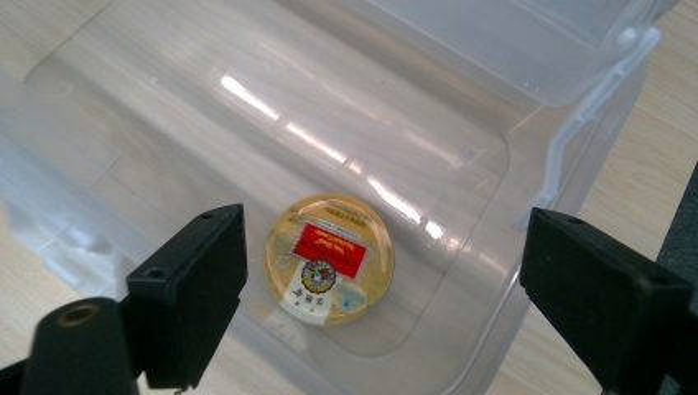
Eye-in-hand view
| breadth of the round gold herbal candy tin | 6.8 cm |
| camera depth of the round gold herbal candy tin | 18.9 cm |
